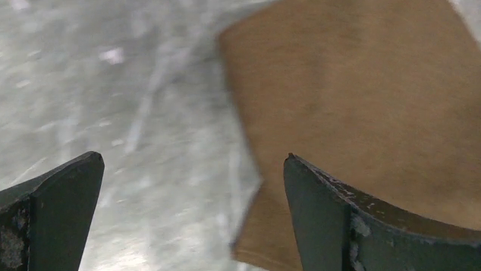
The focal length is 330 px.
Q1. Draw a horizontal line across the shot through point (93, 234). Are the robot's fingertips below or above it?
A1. above

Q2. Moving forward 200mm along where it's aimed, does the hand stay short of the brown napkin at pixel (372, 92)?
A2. no

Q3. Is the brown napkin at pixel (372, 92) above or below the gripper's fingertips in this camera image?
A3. above

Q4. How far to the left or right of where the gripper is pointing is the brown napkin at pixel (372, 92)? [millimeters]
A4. right by 144mm

